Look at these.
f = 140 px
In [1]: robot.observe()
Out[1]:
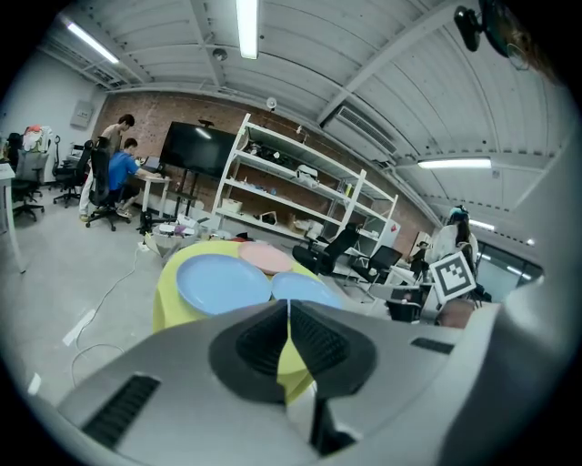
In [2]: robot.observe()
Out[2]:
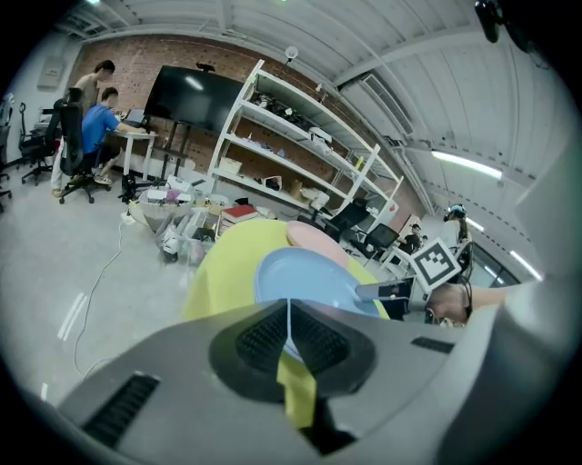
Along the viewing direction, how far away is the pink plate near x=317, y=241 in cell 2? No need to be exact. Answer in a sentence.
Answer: It's 0.5 meters away.
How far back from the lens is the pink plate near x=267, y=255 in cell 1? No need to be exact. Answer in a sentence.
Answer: I'd say 0.6 meters.
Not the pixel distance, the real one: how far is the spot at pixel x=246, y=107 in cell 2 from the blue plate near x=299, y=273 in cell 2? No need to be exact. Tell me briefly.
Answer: Around 1.8 meters.
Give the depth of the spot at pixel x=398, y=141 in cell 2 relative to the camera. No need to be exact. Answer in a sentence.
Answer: The depth is 1.9 meters.
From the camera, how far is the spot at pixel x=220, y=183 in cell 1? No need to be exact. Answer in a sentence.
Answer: I'd say 1.7 meters.
